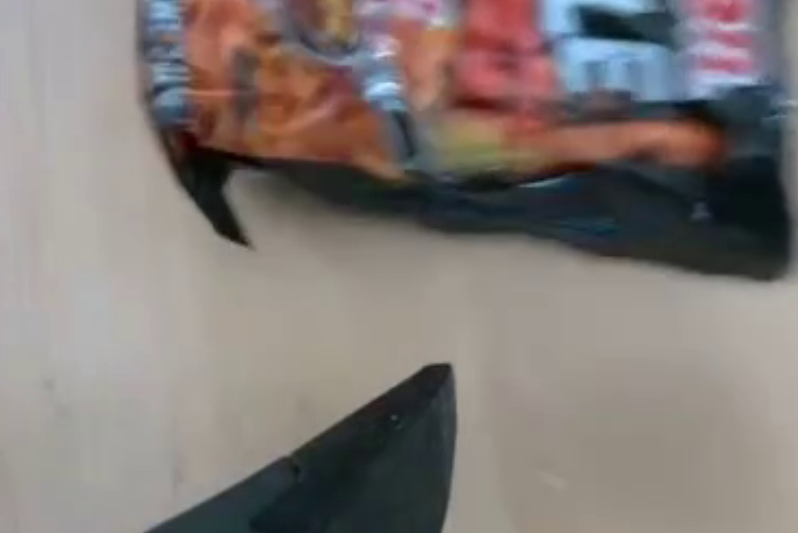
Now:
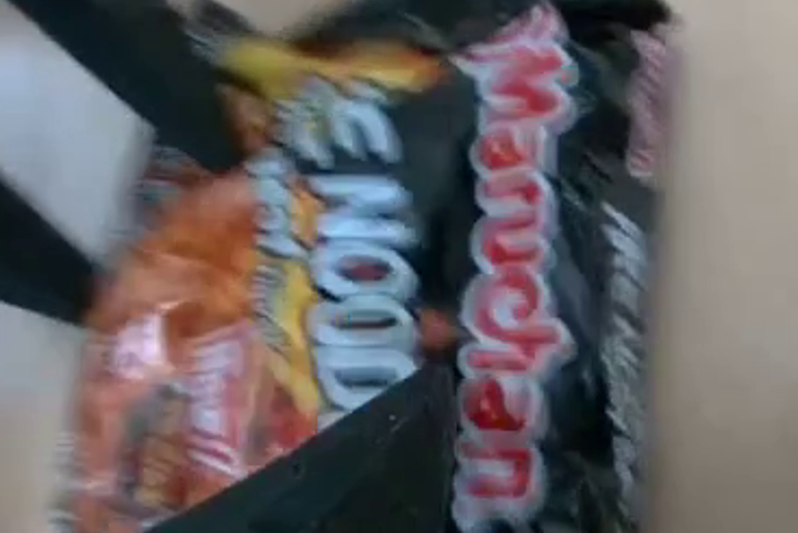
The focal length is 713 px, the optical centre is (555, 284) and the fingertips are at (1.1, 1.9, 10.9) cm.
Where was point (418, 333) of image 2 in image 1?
out of view
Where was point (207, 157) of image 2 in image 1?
out of view
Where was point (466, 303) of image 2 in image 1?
out of view
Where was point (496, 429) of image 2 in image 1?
[716, 19]
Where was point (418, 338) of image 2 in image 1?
out of view
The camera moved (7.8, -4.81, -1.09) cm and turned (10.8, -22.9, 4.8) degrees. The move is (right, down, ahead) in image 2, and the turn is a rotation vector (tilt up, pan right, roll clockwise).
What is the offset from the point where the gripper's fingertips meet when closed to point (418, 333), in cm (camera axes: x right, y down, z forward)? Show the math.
Match in image 1: out of view, so can't triangulate
Depth ≈ 12.0 cm
Right of the camera = (x − centre x) × depth / focal length = (418 − 555) × 12.0 / 713 = -2.3 cm
Down from the camera = (y − centre y) × depth / focal length = (333 − 284) × 12.0 / 713 = 0.8 cm
From the fingertips = (right, down, depth) − fingertips = (-2.3, 0.8, 12.0) − (1.1, 1.9, 10.9) = (-3.4, -1.1, 1.1) cm
Would closing now pinch that exact spot? maybe
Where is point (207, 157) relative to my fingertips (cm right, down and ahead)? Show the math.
Match in image 1: out of view, so can't triangulate
Depth ≈ 14.0 cm
Right of the camera = (x − centre x) × depth / focal length = (207 − 555) × 14.0 / 713 = -6.8 cm
Down from the camera = (y − centre y) × depth / focal length = (157 − 284) × 14.0 / 713 = -2.5 cm
From the fingertips = (right, down, depth) − fingertips = (-6.8, -2.5, 14.0) − (1.1, 1.9, 10.9) = (-7.9, -4.4, 3.1) cm
Would closing now pinch that exact spot? no
